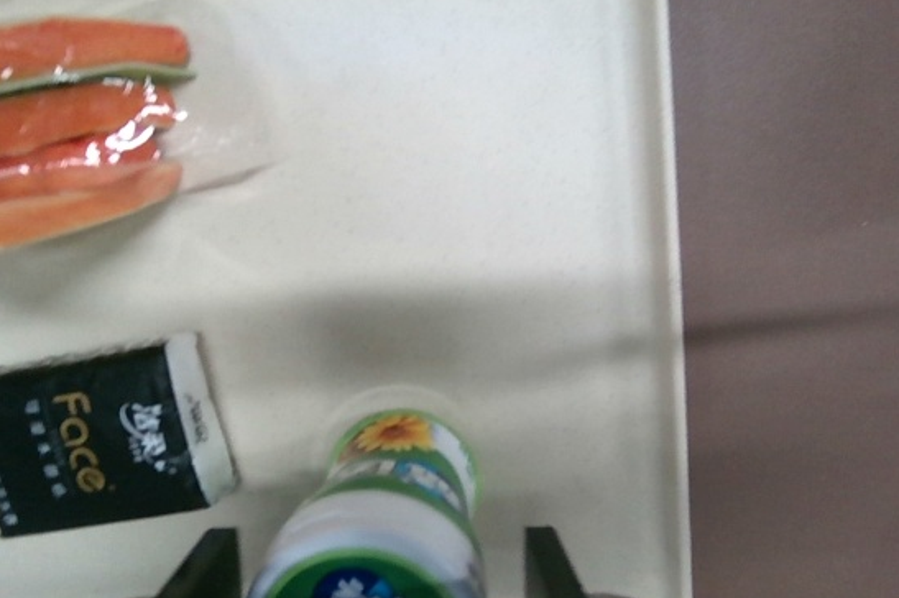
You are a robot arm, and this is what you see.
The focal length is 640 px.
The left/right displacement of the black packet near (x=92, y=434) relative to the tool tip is nine centimetres left.
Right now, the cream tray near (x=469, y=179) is eleven centimetres from the gripper tips.
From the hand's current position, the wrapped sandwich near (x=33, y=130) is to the left.
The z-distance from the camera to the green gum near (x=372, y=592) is thirteen centimetres.
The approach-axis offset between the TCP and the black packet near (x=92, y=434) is four centimetres.
